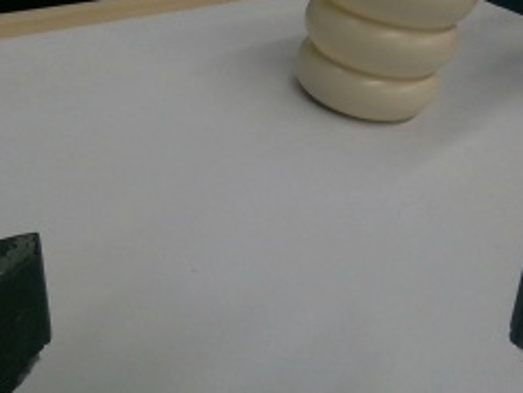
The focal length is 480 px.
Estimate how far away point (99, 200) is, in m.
0.235
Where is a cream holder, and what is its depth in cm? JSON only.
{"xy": [387, 5], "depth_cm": 27.5}
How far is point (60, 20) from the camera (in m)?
0.431
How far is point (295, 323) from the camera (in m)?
0.198
